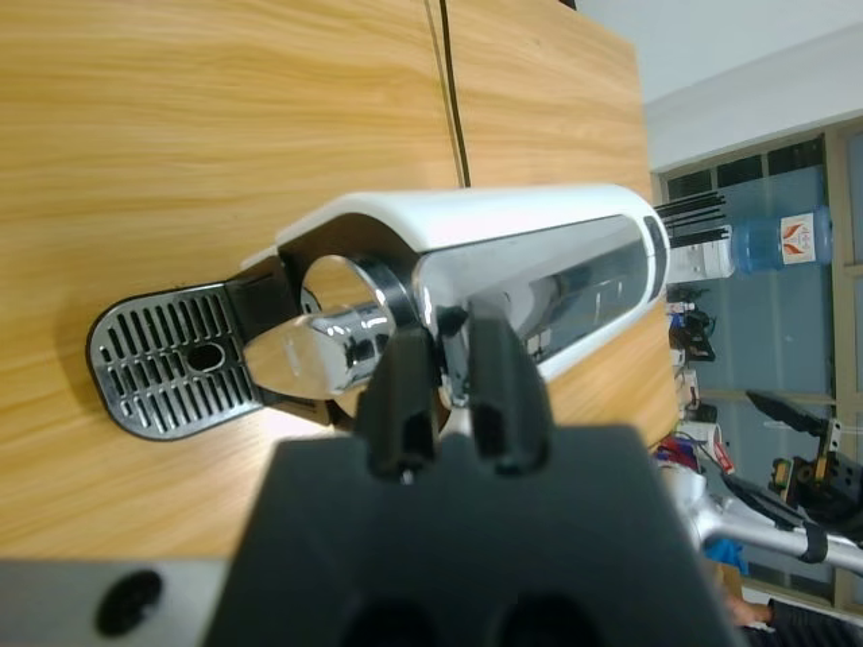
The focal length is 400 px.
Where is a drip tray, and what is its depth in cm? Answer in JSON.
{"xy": [166, 349], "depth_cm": 22.6}
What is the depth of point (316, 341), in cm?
13.0
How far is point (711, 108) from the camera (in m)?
1.948
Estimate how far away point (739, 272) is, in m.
2.150
